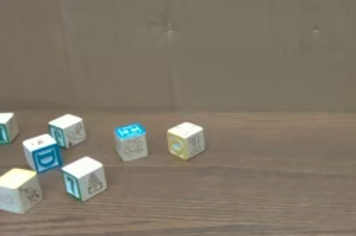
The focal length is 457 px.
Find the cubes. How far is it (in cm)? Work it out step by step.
Location: (43, 154)
Opposite edges: (25, 159), (59, 148)
Size in the image = sqrt((59 - 25)**2 + (159 - 148)**2) = 36 px
True size ~ 3.8 cm
Depth = focal length * true size / size in the image = 457 * 3.8 / 36 = 48.2 cm
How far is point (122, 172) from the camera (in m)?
0.504
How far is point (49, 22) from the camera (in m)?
0.622
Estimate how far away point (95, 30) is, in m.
0.616
